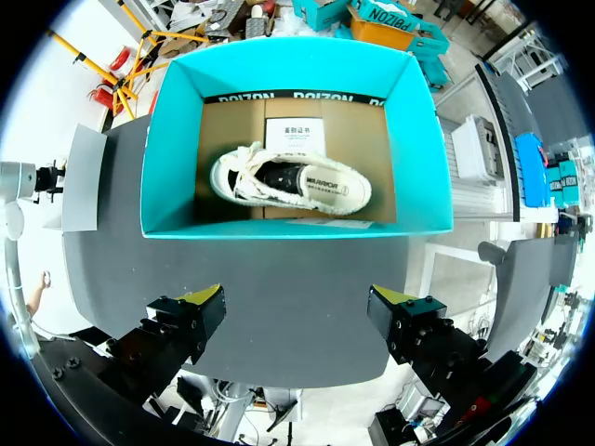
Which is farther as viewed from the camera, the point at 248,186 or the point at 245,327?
the point at 245,327

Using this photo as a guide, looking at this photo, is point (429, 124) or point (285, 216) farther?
point (285, 216)

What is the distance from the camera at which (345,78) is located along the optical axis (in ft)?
0.91

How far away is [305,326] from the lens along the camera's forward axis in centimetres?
35.1

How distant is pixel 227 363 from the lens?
0.35 meters

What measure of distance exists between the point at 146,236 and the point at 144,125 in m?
0.37

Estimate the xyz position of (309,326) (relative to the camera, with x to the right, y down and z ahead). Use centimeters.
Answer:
(2.1, 21.0, 35.1)

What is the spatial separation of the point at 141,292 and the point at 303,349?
0.41m

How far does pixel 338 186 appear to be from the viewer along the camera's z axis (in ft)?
1.04

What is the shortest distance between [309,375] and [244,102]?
619mm

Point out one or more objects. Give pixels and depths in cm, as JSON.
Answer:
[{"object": "teal cardboard shoebox", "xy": [168, 139], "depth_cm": 23.9}]

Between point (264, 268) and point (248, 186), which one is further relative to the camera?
point (264, 268)

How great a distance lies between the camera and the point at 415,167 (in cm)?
27.1

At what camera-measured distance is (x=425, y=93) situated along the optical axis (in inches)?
7.89

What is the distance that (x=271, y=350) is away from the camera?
351 millimetres

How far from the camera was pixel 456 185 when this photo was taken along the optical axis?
771 millimetres

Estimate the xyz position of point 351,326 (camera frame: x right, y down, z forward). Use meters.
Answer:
(0.109, 0.217, 0.353)

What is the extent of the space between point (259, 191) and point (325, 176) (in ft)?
0.37
